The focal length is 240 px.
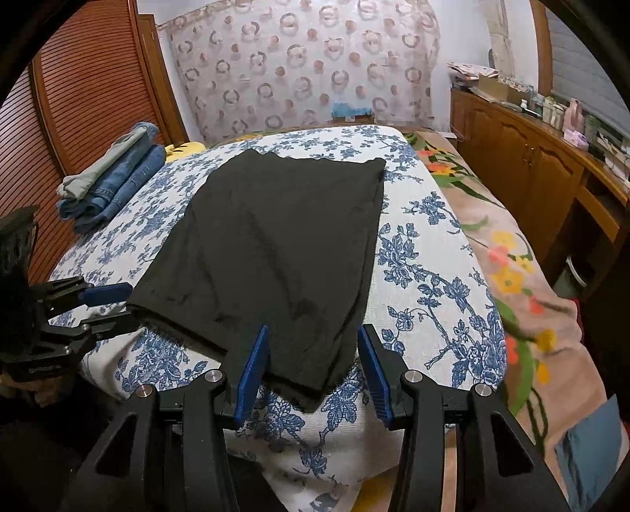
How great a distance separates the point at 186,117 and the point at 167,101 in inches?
32.08

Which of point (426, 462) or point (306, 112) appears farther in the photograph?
point (306, 112)

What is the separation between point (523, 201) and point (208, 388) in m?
1.488

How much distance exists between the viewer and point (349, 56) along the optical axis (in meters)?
1.442

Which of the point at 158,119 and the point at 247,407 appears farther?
the point at 158,119

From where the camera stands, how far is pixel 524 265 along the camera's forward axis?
0.461m

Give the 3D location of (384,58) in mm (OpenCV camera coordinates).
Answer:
(551, -1684, 1416)

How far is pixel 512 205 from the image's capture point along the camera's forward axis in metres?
1.061

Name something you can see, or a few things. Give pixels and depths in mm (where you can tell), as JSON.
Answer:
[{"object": "floral blanket", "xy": [512, 276], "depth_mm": 455}, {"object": "flowered cover", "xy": [425, 276]}]

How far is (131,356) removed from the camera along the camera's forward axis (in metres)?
0.148

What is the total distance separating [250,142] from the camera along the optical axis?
43.9 centimetres

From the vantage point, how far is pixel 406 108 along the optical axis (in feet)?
5.531

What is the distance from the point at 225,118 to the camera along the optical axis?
1895 mm

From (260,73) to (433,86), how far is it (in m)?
1.466

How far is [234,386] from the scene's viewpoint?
0.239 feet

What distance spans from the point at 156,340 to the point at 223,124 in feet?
7.791

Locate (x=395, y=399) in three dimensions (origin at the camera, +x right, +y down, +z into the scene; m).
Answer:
(0.025, 0.042, 0.069)

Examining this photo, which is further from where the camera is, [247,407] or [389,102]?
[389,102]
